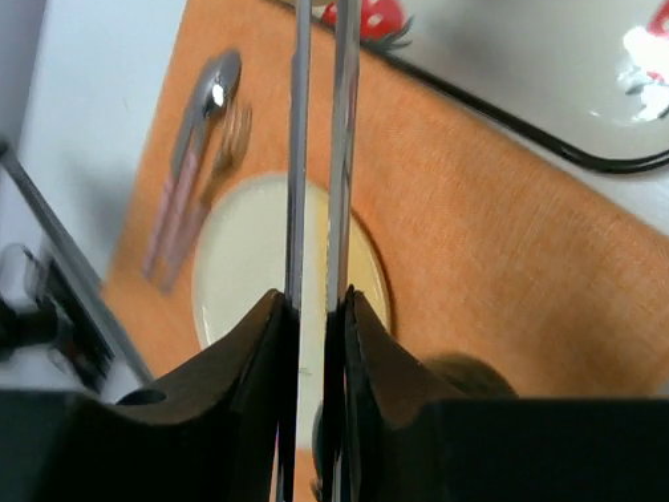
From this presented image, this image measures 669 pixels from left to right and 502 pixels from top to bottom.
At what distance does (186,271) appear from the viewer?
49.8 cm

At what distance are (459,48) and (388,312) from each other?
0.169m

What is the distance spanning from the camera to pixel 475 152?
286 mm

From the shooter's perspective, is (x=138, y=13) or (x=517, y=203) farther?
(x=138, y=13)

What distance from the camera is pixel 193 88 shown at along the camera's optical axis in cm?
46.8

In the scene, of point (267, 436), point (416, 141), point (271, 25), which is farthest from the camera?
point (271, 25)

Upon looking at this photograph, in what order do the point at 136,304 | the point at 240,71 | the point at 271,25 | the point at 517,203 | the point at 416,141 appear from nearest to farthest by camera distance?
1. the point at 517,203
2. the point at 416,141
3. the point at 271,25
4. the point at 240,71
5. the point at 136,304

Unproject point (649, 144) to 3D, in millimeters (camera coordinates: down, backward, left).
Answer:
(-51, -244, -150)

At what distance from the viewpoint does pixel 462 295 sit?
0.308m

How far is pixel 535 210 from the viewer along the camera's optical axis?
0.266m

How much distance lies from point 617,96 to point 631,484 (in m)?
0.270

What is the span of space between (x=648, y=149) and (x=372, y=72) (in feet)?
0.550

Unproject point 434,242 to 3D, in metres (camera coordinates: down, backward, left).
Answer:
(-0.005, -0.317, -0.061)

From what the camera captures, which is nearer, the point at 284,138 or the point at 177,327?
the point at 284,138

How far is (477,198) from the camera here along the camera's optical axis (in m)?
0.290

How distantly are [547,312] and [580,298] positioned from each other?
2.0 cm

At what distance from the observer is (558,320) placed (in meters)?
0.265

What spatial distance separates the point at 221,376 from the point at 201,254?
394mm

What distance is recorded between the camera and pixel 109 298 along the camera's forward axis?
1.911 feet

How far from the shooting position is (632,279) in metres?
0.234

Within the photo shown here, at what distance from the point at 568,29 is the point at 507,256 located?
0.123 meters

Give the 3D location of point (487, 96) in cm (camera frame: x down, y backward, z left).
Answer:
(-8.9, -29.6, -8.8)

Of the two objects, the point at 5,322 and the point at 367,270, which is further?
the point at 5,322
